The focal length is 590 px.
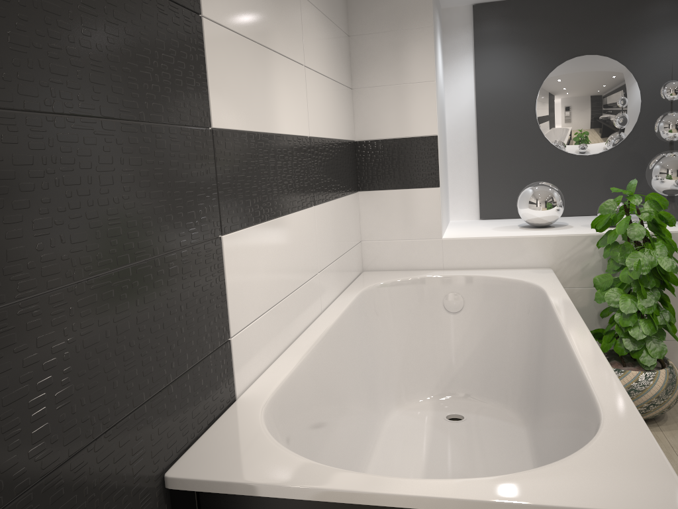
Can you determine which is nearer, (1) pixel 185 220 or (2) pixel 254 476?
(2) pixel 254 476

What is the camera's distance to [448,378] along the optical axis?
307 centimetres

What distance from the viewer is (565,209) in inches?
150

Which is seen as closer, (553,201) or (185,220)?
(185,220)

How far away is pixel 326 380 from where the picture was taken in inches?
83.1

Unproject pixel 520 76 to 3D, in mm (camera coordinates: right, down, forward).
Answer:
(1165, -1016, 3761)

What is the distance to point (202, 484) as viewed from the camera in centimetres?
120

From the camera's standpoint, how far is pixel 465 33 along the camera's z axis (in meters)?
3.83

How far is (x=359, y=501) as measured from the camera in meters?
1.12

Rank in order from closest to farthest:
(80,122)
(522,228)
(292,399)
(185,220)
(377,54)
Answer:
(80,122)
(185,220)
(292,399)
(377,54)
(522,228)

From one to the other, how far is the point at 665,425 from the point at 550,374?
912 mm

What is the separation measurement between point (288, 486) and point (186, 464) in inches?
9.9

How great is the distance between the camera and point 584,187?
12.3 ft

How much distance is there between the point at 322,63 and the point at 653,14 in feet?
7.37

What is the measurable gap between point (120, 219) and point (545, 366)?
6.13 feet

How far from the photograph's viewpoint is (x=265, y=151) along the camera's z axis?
189cm

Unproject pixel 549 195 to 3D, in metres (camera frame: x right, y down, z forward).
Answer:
(1.17, -0.22, 3.26)

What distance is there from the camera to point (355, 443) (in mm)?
2352

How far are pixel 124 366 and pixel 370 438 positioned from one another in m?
1.68

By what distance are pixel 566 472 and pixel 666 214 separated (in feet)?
6.23

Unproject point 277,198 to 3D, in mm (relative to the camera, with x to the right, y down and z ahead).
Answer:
(-207, -124, 1983)

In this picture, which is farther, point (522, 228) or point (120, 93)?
point (522, 228)

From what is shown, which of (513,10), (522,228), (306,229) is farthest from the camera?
(513,10)
